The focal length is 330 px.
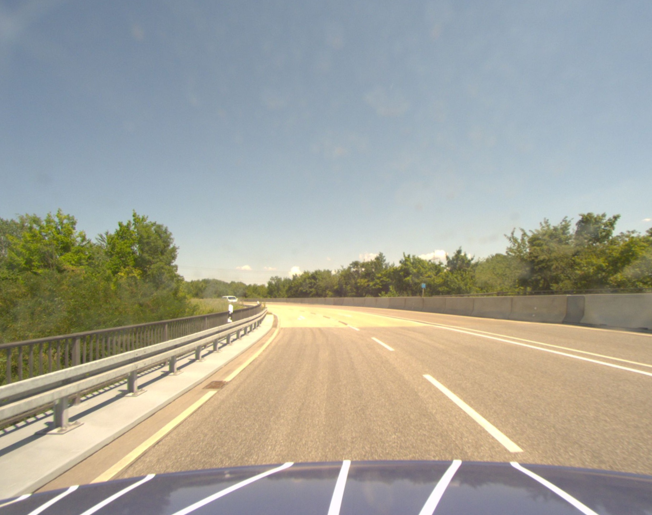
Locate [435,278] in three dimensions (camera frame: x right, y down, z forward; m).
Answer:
(14.76, 2.89, 42.72)

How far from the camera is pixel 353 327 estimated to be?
16673 mm

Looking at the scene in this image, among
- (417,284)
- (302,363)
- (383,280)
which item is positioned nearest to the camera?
(302,363)

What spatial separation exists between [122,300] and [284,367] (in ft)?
78.9

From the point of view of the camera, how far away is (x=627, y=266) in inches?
655

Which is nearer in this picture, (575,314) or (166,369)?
(166,369)

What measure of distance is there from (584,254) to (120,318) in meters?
31.1

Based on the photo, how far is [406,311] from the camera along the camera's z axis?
91.5 feet

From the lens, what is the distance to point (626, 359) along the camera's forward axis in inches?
262

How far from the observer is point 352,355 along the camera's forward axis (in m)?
8.88

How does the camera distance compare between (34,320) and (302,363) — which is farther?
(34,320)

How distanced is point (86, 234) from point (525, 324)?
4291 centimetres

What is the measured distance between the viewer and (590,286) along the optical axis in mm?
18149

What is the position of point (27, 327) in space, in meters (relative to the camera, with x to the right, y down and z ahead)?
(-19.44, 4.73, 22.31)

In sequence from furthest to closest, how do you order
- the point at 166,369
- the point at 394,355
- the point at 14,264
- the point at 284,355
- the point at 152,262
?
the point at 14,264, the point at 152,262, the point at 284,355, the point at 394,355, the point at 166,369

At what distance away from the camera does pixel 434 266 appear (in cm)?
4620

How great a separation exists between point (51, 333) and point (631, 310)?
112ft

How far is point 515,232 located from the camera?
24323mm

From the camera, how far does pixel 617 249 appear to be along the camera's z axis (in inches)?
689

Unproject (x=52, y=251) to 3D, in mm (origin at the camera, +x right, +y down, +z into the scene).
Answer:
(-26930, -307, 34608)

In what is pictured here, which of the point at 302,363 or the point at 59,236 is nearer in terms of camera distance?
the point at 302,363

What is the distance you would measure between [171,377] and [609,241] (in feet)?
91.9

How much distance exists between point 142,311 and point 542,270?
90.1 ft
